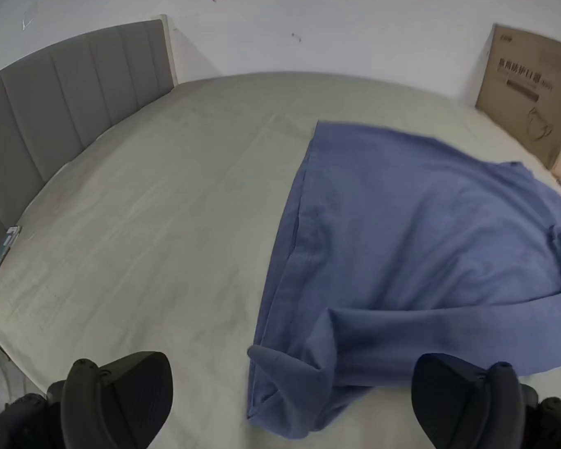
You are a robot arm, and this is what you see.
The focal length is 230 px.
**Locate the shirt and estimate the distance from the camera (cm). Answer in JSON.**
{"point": [433, 248], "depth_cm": 19.8}

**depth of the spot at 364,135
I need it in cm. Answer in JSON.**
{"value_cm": 36.7}

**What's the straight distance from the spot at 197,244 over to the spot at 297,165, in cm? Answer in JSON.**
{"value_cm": 17.5}

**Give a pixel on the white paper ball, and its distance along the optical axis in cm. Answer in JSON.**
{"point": null, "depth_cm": null}

